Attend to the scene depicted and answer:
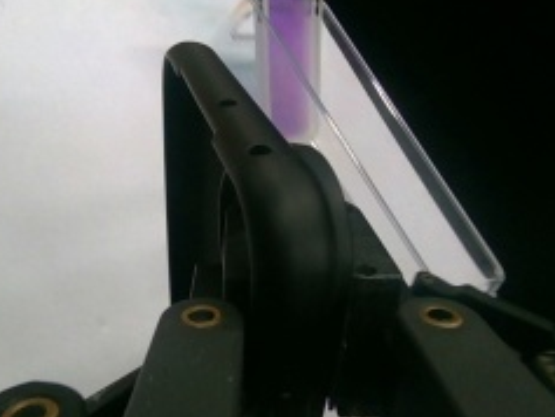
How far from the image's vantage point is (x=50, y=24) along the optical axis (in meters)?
0.310

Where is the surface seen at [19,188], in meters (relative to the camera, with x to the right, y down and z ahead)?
(-0.127, -0.010, 0.241)

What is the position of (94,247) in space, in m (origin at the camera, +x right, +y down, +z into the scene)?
(-0.093, 0.020, 0.253)

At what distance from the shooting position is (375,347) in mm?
83

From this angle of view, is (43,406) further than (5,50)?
No

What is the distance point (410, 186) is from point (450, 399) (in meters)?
0.467

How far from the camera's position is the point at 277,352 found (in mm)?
79

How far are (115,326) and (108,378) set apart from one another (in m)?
0.025

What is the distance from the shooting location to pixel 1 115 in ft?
0.836

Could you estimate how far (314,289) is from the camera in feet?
0.255

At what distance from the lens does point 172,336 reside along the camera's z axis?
0.067 meters

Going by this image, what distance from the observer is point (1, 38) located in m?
0.279

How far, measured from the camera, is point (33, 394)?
0.195ft

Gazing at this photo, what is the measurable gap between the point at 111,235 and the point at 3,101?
91 mm

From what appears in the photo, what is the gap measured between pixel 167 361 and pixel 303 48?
0.364 meters

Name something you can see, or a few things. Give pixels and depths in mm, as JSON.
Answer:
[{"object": "case", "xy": [272, 202], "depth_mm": 79}]

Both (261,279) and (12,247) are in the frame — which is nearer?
(261,279)
